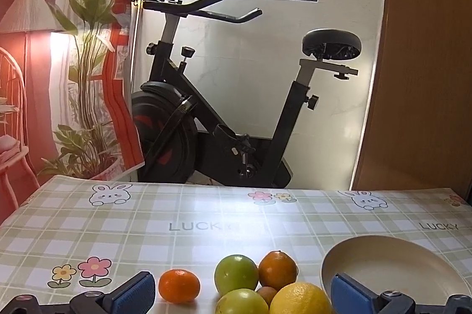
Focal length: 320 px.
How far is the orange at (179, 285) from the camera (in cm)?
32.0
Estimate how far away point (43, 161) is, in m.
0.855
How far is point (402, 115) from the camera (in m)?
0.647
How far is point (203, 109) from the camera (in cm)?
117.5
